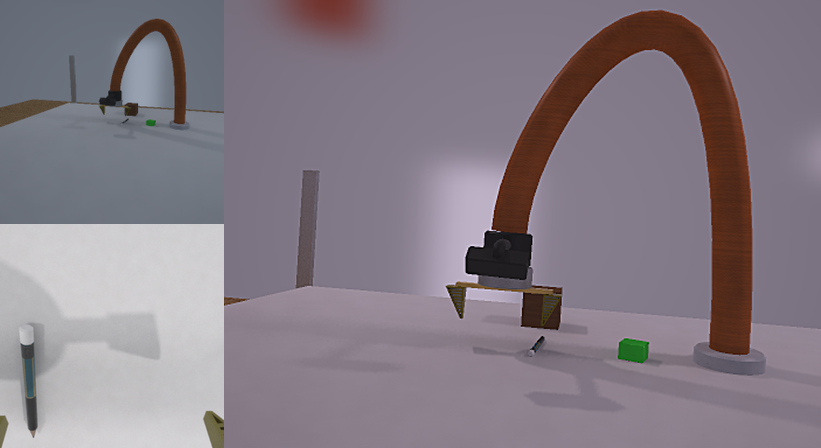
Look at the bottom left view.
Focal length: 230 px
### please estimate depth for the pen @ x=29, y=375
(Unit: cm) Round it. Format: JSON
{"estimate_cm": 14}

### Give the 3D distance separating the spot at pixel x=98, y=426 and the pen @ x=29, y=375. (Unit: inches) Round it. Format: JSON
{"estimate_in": 3}

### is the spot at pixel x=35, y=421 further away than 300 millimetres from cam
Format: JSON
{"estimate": false}

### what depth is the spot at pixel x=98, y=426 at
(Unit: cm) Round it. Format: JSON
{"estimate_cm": 18}

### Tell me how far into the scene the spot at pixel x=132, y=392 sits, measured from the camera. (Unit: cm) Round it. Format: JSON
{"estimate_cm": 16}

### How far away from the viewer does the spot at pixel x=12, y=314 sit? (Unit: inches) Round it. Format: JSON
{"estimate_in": 5}

